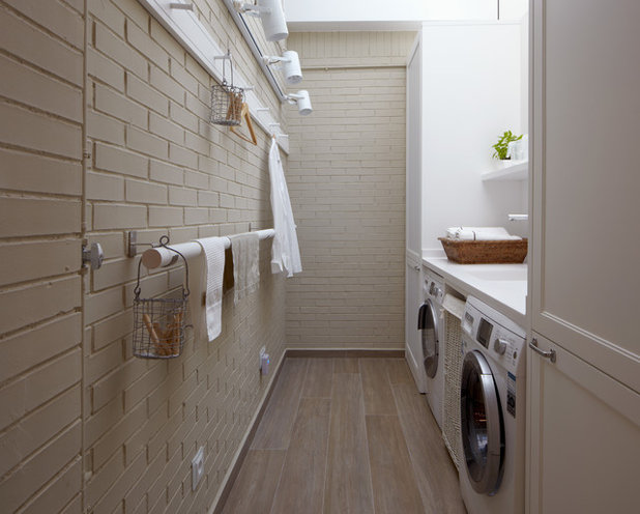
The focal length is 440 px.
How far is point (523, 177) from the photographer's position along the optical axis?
287cm

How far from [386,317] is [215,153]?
2.56 meters

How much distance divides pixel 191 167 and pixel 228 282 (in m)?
0.52

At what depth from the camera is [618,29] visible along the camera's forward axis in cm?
82

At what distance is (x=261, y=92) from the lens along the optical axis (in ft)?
8.71

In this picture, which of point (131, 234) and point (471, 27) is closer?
point (131, 234)

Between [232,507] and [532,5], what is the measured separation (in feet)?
6.92

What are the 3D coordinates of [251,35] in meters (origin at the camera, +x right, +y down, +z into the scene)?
(-0.34, -1.08, 2.13)

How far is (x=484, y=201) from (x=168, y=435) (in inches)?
97.7

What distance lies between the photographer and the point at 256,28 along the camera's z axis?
2.47 meters

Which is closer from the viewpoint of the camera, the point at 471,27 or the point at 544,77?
the point at 544,77

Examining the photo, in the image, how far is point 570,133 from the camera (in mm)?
1020

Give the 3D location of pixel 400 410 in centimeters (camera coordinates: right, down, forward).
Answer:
(51, 98, 279)

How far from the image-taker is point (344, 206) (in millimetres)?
3838

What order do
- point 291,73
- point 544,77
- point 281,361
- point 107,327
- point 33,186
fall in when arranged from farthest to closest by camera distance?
point 281,361, point 291,73, point 544,77, point 107,327, point 33,186

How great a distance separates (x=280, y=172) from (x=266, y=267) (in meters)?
0.66

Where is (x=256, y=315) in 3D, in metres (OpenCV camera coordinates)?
(-0.38, 0.35, 2.58)

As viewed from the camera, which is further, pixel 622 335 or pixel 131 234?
pixel 131 234

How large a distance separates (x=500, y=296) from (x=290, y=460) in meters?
1.36

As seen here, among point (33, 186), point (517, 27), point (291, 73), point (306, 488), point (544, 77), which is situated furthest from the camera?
point (517, 27)

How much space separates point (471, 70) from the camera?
2.94 metres

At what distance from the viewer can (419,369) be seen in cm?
303

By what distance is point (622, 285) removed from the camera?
0.81 m
